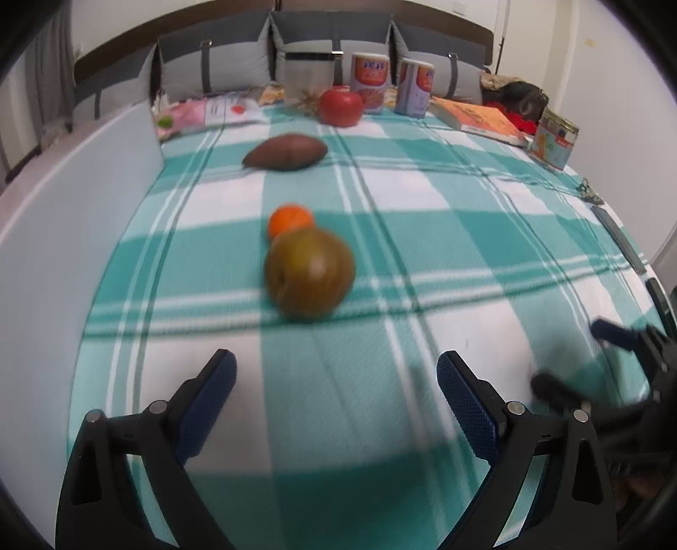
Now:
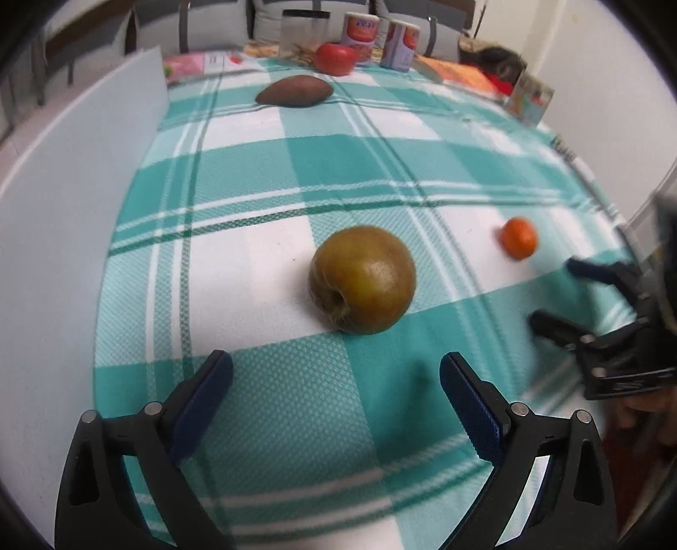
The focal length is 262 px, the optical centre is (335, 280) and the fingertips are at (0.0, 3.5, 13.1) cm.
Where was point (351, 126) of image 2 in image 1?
[341, 198]
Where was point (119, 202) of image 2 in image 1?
[97, 275]
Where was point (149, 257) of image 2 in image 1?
[112, 355]
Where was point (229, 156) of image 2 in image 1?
[199, 238]
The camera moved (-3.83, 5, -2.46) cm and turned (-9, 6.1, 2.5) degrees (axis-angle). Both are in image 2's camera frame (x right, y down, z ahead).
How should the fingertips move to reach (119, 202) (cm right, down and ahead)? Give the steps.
Match in image 1: (97, 275)
Lens distortion: too large to triangulate
Depth by eye ≈ 14.6 cm
Right of the camera ≈ -17.0 cm
Down from the camera ≈ -6.1 cm
Offset = (right, down, depth) − fingertips = (-17.0, -6.1, 14.6) − (0.0, 3.5, 13.1) = (-17.0, -9.6, 1.5) cm
Between the fingers? no
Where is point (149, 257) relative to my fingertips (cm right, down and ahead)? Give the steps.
Match in image 1: (112, 355)
Lens distortion: too large to triangulate
Depth by eye ≈ 13.5 cm
Right of the camera ≈ -11.7 cm
Down from the camera ≈ -1.5 cm
Offset = (right, down, depth) − fingertips = (-11.7, -1.5, 13.5) − (0.0, 3.5, 13.1) = (-11.7, -5.0, 0.4) cm
Between the fingers? no
